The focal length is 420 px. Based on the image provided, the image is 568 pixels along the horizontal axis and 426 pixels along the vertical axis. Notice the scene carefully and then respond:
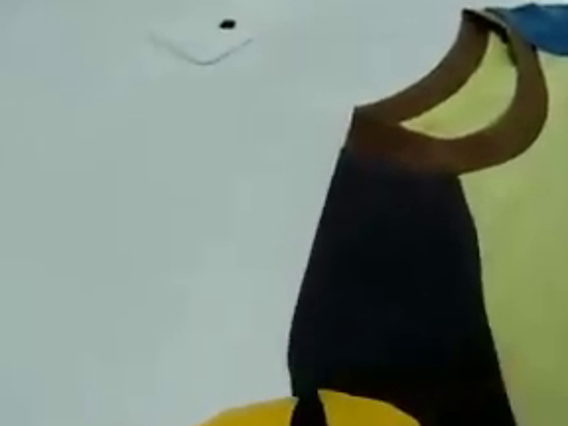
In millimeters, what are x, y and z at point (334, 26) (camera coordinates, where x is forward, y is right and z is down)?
(223, 28, -107)

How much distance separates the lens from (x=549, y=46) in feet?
0.684

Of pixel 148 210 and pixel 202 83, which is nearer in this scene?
pixel 148 210

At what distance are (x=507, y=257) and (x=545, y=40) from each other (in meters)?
0.165

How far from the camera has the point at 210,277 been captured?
0.149m

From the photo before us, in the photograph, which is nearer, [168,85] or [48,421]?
[48,421]

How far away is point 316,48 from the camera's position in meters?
0.212

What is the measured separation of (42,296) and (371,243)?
0.131 m

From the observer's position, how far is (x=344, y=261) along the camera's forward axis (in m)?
0.147

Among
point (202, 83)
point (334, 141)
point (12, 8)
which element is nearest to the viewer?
point (334, 141)

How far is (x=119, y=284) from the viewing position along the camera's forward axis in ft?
0.486

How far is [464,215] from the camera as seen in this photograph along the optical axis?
0.498 ft

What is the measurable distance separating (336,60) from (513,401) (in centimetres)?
17.7

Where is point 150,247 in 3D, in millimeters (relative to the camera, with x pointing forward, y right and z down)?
(156, -51, 13)

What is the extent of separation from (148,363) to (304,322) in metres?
0.056

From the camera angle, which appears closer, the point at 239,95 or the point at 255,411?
the point at 255,411

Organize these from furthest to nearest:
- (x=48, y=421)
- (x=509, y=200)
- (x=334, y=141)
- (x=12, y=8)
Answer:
(x=12, y=8), (x=334, y=141), (x=509, y=200), (x=48, y=421)

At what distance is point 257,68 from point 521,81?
0.465 ft

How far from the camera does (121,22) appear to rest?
0.241 meters

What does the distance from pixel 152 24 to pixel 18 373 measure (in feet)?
0.688

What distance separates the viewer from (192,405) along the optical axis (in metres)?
0.125

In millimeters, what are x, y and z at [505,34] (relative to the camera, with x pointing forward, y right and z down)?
(212, 134, -108)

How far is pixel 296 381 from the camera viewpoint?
0.127 metres
